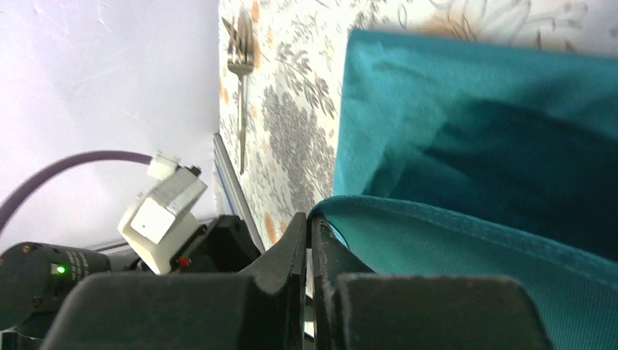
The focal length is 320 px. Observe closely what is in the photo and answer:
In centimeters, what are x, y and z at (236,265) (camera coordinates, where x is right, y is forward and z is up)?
(-6.4, 26.6, -7.3)

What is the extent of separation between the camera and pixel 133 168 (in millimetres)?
618

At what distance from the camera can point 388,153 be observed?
0.15 metres

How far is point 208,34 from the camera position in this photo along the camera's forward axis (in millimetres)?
494

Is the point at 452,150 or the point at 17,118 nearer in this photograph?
the point at 452,150

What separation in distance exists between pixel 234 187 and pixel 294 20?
1.155ft

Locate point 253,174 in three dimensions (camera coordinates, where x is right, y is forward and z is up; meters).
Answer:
(-0.077, 0.417, 0.005)

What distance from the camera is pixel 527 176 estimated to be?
9.9 cm

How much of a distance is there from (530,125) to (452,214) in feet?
0.12

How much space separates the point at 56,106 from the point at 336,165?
0.51m

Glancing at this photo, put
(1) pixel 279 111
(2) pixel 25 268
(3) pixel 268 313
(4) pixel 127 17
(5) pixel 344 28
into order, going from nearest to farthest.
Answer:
(3) pixel 268 313 → (5) pixel 344 28 → (2) pixel 25 268 → (1) pixel 279 111 → (4) pixel 127 17

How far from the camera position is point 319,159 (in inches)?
9.37

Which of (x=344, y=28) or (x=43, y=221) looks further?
(x=43, y=221)

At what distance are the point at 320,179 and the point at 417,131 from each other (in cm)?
11.7

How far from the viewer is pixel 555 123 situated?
8.8 centimetres

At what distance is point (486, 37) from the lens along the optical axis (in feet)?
0.35

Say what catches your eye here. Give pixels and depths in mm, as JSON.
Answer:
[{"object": "slim metal utensil", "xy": [242, 57], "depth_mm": 336}]

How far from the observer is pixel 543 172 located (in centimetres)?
9.5
